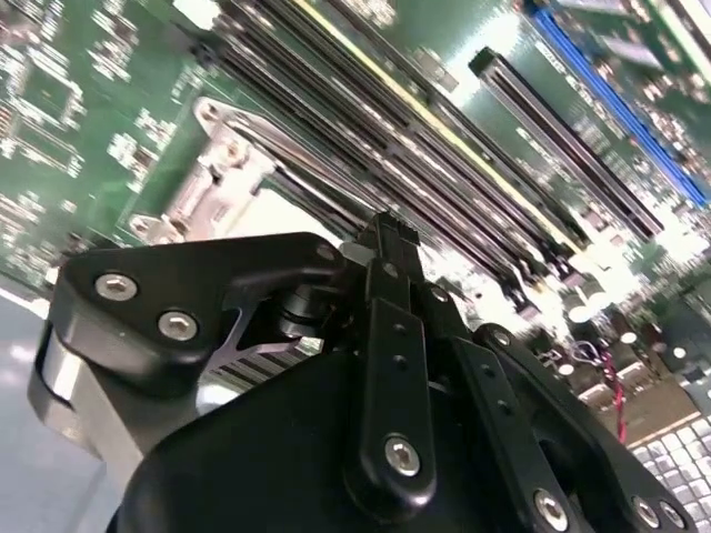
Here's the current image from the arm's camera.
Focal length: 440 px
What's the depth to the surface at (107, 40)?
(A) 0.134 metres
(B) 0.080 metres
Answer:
(A)
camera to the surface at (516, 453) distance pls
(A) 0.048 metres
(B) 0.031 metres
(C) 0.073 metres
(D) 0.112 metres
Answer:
(C)
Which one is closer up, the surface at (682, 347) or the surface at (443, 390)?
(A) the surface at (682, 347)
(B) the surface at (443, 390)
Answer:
(B)
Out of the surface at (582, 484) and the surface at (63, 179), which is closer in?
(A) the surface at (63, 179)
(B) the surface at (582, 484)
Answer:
(B)
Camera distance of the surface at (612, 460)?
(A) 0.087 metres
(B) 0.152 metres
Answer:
(A)
